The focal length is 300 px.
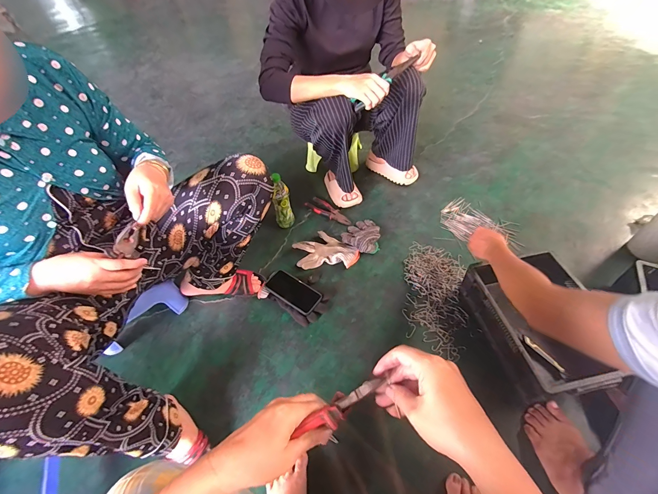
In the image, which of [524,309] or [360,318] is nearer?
[524,309]

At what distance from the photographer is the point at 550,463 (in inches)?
23.70

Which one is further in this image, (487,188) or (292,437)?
(487,188)

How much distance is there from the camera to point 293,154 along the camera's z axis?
143.6 centimetres

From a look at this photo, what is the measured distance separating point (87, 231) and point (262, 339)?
48.2 centimetres

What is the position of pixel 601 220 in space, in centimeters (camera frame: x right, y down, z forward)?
(92.6, -9.1, 101.2)

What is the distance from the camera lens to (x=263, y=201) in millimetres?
740

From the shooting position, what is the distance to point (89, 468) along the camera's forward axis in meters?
0.671

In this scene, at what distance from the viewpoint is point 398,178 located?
121.8cm

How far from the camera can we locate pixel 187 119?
173.5cm

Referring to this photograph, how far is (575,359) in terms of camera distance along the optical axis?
0.688 metres

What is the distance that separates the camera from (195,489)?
10.84 inches

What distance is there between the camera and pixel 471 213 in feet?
3.618

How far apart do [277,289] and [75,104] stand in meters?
0.707

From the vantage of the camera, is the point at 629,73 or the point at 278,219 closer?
the point at 278,219

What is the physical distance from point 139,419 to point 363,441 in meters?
0.456

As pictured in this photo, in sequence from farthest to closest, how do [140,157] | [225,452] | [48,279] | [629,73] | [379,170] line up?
1. [629,73]
2. [379,170]
3. [140,157]
4. [48,279]
5. [225,452]

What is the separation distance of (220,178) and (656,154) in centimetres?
167.3

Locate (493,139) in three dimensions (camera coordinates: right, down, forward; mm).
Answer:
(775, -508, 1402)

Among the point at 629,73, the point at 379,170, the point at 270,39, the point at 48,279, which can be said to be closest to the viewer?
the point at 48,279

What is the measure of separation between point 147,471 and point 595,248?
1.279m

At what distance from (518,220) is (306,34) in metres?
0.930

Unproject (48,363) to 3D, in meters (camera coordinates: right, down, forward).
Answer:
(-0.378, 0.158, 0.402)
